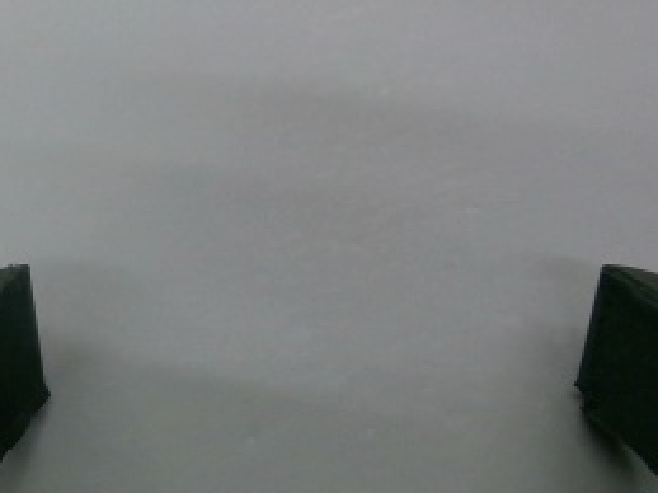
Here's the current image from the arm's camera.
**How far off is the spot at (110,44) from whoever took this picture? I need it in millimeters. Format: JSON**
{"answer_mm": 130}

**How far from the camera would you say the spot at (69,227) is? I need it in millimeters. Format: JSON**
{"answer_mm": 111}

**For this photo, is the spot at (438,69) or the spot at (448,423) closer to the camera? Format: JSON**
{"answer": "spot at (448,423)"}

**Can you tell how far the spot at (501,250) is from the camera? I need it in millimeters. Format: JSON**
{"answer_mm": 117}

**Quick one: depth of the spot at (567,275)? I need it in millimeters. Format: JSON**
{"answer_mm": 116}

